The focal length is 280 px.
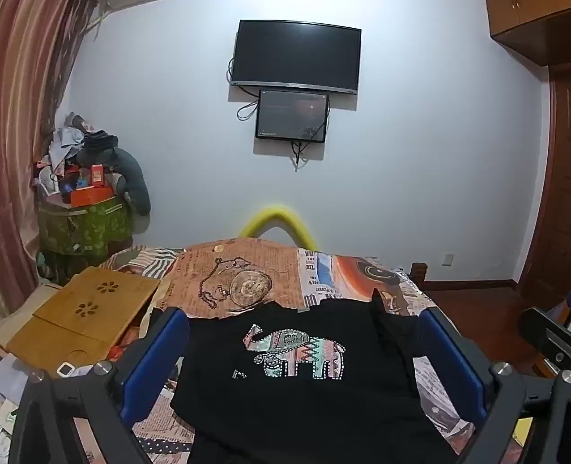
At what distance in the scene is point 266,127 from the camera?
4.839 ft

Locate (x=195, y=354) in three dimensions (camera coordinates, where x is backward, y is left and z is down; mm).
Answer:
(-457, 169, 226)

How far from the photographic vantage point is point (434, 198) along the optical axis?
166.0 centimetres

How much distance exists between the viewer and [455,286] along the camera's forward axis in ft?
6.12

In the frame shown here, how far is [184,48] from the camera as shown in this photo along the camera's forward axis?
1383mm

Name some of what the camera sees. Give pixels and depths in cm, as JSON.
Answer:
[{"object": "yellow foam tube", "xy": [279, 222], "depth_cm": 171.3}, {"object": "patterned bed cover", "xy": [257, 274], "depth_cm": 84.5}, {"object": "wooden lap tray", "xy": [87, 318], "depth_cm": 60.6}, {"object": "small black garment", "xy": [302, 408], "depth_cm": 34.2}]

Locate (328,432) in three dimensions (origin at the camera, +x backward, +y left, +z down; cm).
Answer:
(-29.8, -5.4, 27.2)

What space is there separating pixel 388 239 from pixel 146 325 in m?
1.56

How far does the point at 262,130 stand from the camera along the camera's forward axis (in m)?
1.48

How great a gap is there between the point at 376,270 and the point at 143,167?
1535mm

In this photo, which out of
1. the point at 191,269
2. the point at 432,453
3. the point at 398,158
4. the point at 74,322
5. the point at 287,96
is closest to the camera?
the point at 432,453

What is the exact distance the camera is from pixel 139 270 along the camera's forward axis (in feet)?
3.12

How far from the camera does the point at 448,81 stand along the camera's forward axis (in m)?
1.41

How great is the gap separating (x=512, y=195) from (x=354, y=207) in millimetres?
1373

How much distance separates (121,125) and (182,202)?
0.71 metres

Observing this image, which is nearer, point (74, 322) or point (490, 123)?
point (74, 322)

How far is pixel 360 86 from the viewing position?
145.7 cm
